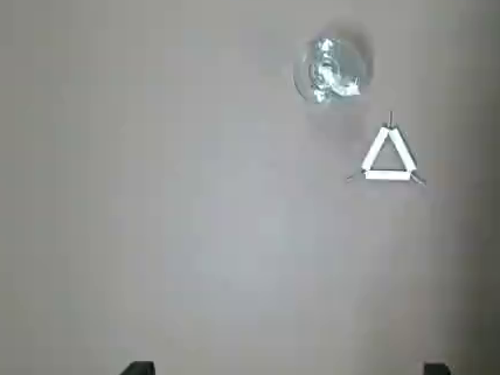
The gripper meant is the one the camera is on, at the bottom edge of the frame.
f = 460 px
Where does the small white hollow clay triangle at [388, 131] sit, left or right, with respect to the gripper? right
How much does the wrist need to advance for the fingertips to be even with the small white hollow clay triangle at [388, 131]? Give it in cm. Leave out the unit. 42.0
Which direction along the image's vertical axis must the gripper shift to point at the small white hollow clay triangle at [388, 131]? up
